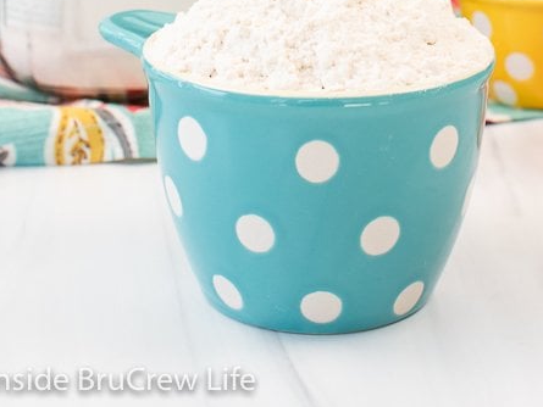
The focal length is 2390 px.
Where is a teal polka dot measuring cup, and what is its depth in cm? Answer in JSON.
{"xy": [312, 190], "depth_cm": 73.9}
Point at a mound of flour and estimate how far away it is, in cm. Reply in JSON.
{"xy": [319, 28], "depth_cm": 75.0}
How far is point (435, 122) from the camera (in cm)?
74.5
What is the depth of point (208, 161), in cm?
74.8
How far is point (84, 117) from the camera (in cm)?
90.2
